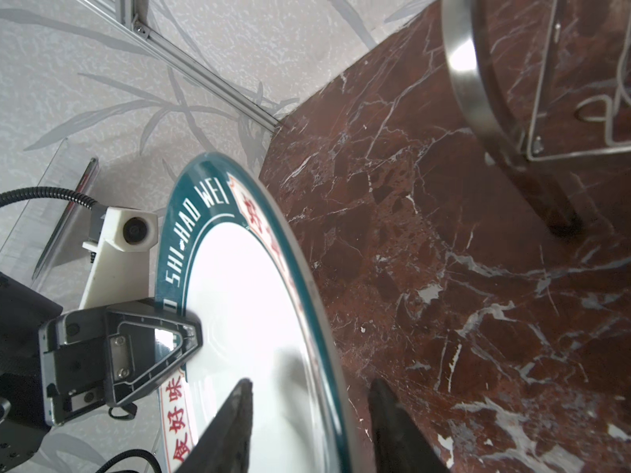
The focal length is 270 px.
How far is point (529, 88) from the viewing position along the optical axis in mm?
226

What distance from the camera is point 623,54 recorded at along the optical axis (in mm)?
183

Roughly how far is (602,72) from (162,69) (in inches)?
31.38

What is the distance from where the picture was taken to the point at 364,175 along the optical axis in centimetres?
35.9

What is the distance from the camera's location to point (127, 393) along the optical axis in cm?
18.4

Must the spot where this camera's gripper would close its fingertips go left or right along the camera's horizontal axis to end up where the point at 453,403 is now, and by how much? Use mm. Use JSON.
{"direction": "right", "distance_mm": 100}

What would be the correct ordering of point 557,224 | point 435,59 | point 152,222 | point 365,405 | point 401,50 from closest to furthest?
point 557,224 < point 152,222 < point 365,405 < point 435,59 < point 401,50

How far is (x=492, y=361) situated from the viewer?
0.598ft

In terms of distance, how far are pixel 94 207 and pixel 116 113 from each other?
1.773 ft

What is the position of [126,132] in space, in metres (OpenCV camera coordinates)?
(-0.447, -0.229, 0.617)

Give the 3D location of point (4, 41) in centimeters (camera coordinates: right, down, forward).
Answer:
(-60.5, -35.5, 50.2)

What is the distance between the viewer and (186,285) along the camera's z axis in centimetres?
18.3

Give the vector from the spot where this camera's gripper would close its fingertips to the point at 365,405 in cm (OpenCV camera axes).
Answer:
(4.7, 9.3, 14.8)

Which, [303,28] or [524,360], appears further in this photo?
[303,28]

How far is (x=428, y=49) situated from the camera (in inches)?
13.62

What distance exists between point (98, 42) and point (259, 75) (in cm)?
35.6

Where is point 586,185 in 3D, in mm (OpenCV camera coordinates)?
(174, -30, 176)

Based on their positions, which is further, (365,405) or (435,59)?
(435,59)

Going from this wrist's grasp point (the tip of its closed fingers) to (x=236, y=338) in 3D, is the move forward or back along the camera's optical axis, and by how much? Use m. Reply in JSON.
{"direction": "forward", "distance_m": 0.057}

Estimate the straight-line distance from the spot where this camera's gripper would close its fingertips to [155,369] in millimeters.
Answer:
143

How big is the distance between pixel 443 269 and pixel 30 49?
83.6 cm

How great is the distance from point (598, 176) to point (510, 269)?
73 mm

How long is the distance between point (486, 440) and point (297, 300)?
0.614ft

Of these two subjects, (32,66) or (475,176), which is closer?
(475,176)

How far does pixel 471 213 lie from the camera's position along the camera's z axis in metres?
0.228

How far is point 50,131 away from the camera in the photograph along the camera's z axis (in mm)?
542

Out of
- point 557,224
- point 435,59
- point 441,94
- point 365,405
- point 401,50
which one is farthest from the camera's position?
point 401,50
